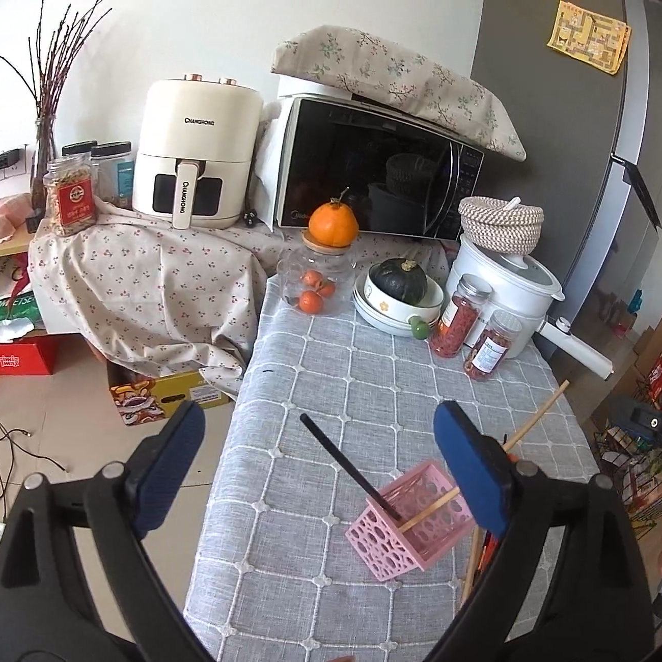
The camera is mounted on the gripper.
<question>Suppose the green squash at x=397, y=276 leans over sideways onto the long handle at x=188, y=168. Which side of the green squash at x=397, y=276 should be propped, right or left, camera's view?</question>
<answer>left</answer>
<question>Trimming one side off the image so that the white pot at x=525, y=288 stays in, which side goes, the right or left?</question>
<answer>left</answer>
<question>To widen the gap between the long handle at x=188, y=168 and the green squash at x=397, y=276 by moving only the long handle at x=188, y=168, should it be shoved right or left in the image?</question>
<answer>left</answer>
